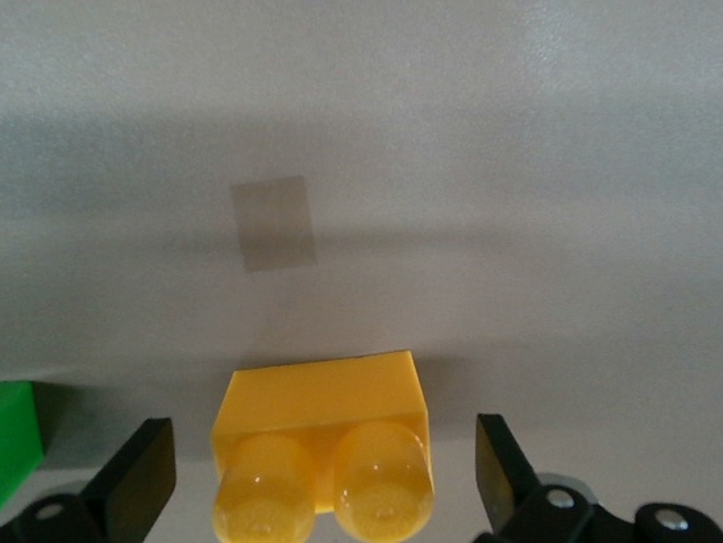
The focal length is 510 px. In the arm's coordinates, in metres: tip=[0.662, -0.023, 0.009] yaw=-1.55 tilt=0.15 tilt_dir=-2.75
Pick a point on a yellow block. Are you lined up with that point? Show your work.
Yellow block: at (324, 436)
Where the gripper would land: (327, 425)
Offset right in the picture ≈ -0.001 m
Offset up in the picture ≈ 0.006 m (as if seen from straight overhead; perspective puts the point's pixel below the landing spot)
Picture right, in the arm's axes = (cos(yaw), sin(yaw)) = (cos(-1.55), sin(-1.55)) = (0.021, -1.000)
Picture up, in the arm's axes = (-sin(yaw), cos(yaw)) = (1.000, 0.021)
Move = offset right × picture right + offset up × picture up = -0.001 × (0.021, -1.000) + 0.006 × (1.000, 0.021) = (0.006, 0.001) m
Goal = tip + move = (0.662, -0.023) + (0.006, 0.001) = (0.668, -0.022) m
Length of the move = √(0.006² + 0.001²) = 0.006 m
Lined up (within 0.02 m)? 0.006 < 0.02, so yes
